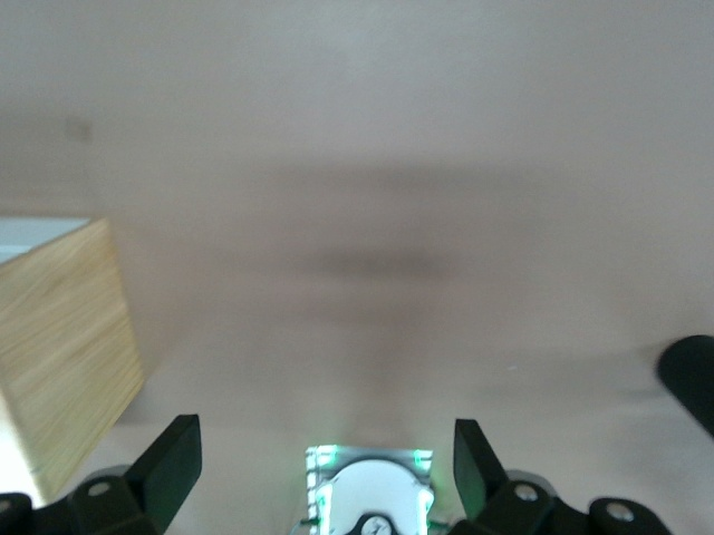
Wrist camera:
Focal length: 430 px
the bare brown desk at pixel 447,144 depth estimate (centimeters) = 47.9
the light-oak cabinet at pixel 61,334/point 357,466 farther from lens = point 357,466
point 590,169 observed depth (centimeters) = 48.5
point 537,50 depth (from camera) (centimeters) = 43.8
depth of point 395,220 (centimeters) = 51.6
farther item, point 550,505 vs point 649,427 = point 649,427
